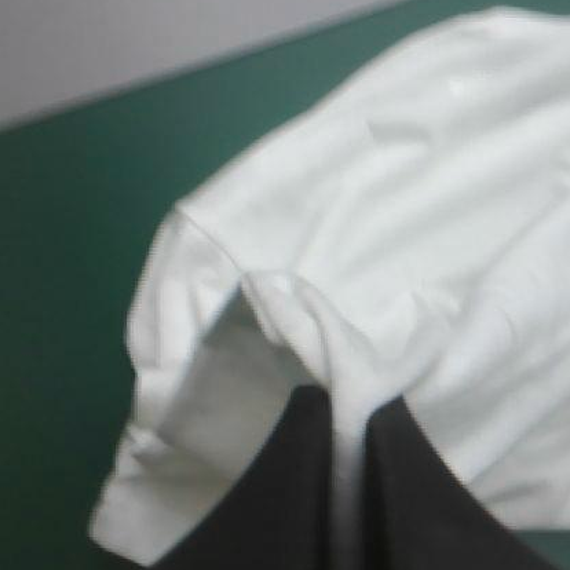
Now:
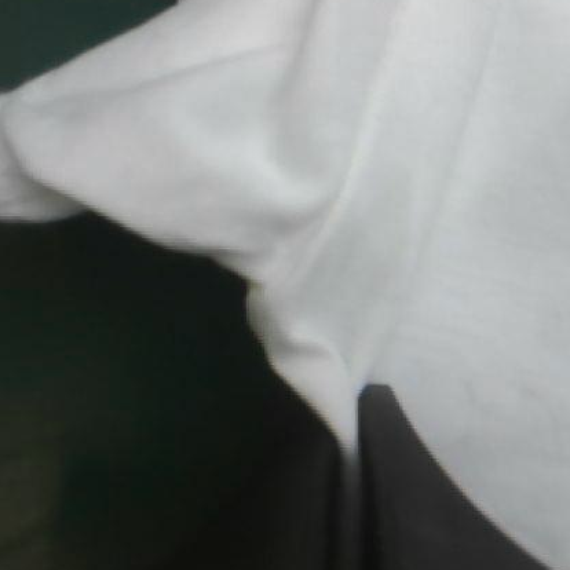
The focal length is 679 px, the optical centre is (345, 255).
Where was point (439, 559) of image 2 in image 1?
on the gripper
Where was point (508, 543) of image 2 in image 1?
on the gripper
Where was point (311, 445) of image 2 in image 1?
on the gripper
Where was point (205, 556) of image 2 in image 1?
on the gripper
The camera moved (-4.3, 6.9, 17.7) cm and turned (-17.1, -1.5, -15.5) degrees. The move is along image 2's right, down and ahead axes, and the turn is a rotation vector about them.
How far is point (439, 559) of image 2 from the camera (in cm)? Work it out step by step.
Same point in image 1: it moves with the camera, so can't triangulate
Depth by eye ≈ 6.8 cm
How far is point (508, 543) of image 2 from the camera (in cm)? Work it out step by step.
Same point in image 1: it moves with the camera, so can't triangulate
Depth by eye ≈ 7.2 cm
